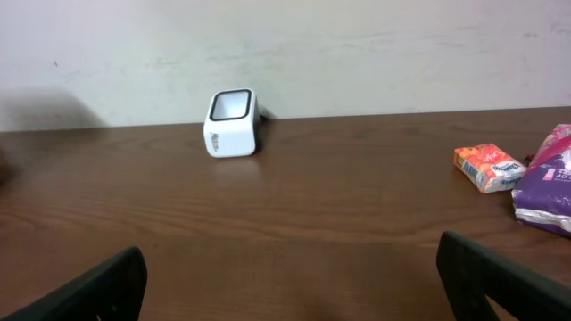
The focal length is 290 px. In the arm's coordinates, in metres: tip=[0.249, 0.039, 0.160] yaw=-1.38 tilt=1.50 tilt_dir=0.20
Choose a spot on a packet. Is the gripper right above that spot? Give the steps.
Packet: pixel (491, 168)
Going straight down, the gripper lands: below the picture
Gap right in the picture ≈ 0.240 m
Gap up in the picture ≈ 0.243 m
Picture right, in the arm's axes = (cos(yaw), sin(yaw)) = (cos(-1.38), sin(-1.38)) = (0.190, -0.982)
Picture up, in the arm's axes = (-sin(yaw), cos(yaw)) = (0.982, 0.190)
Move = gap right × picture right + gap up × picture up = 0.240 × (0.190, -0.982) + 0.243 × (0.982, 0.190) = (0.284, -0.190) m
Goal = tip + move = (0.249, 0.039) + (0.284, -0.190) = (0.533, -0.151) m
Distance to move = √(0.284² + (-0.190)²) = 0.342 m
Lined up (within 0.02 m)? 0.342 ≥ 0.02, so no
